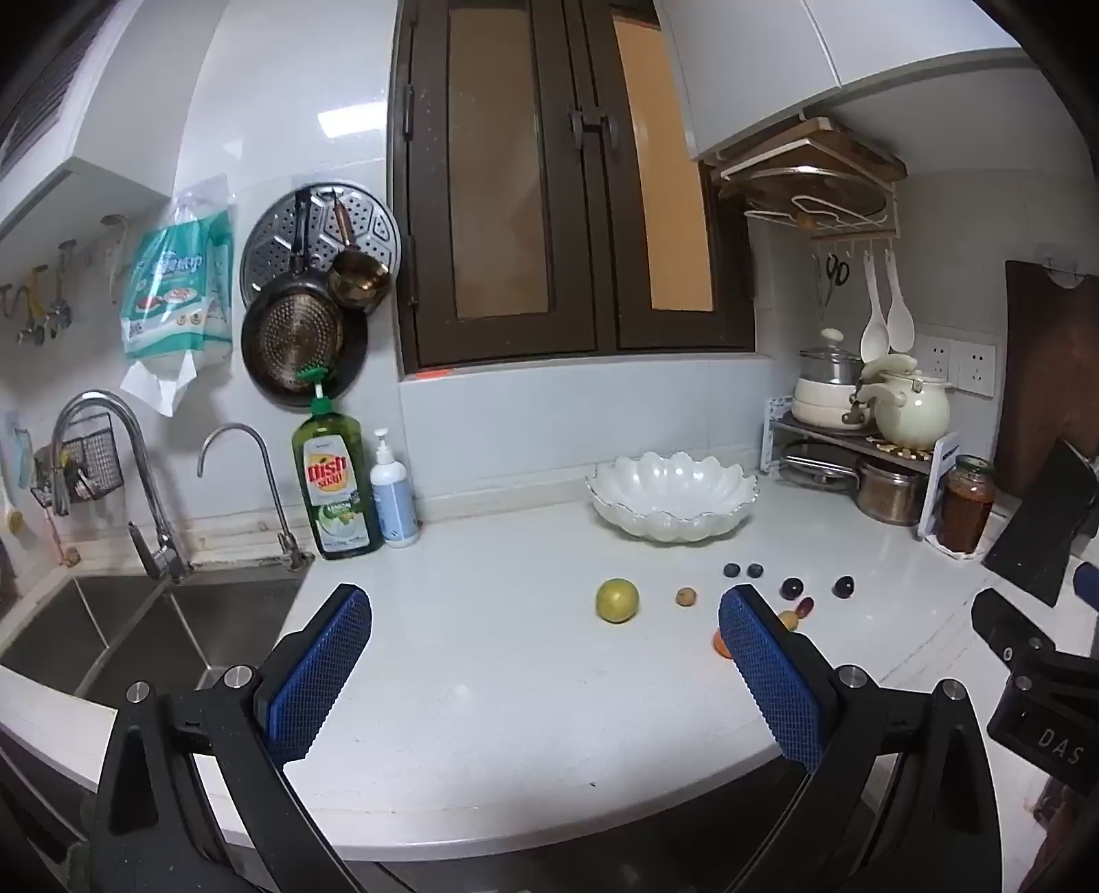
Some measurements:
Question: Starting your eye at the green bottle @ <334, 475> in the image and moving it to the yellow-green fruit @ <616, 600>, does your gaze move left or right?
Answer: Right.

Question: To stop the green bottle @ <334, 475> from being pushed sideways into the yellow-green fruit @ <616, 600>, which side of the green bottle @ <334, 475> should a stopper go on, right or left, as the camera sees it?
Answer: Right.

